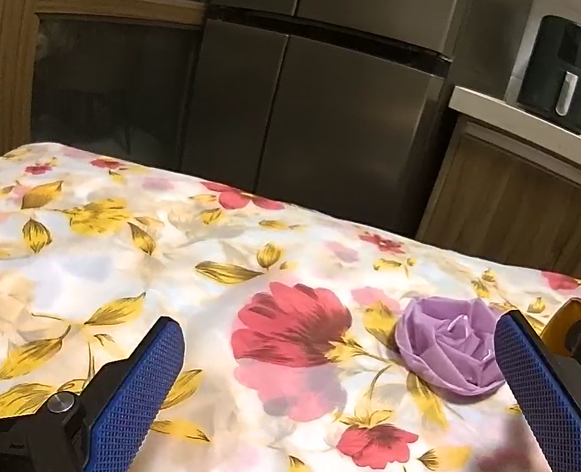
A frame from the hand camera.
Prompt: Say how far pixel (99, 233) is from pixel (400, 102). Give it in millimeters. Tell me briefly.
Response: About 605 millimetres, straight-line.

Prompt: Say how far pixel (155, 114) is from pixel (214, 202). Give it in millimeters. Tell me briefly.
Response: About 931 millimetres, straight-line.

Prompt: Say how far pixel (48, 151) is from pixel (507, 390). Give it in millimeters. Tell me briefly.
Response: About 478 millimetres, straight-line.

Prompt: depth check: pixel (48, 151) vs pixel (155, 114), which is farther
Tell me briefly.
Response: I'd go with pixel (155, 114).

Prompt: quick check: pixel (507, 390) or pixel (400, 102) closer to cam? Tell me briefly.
Response: Pixel (507, 390), I think.

Prompt: Distance of pixel (507, 70) from the lens (millimeters)? Tell me briefly.
Response: About 1013 millimetres.

Prompt: Depth to pixel (99, 233), please. Give it in millimeters. Tell me briefly.
Response: It's 268 millimetres away.

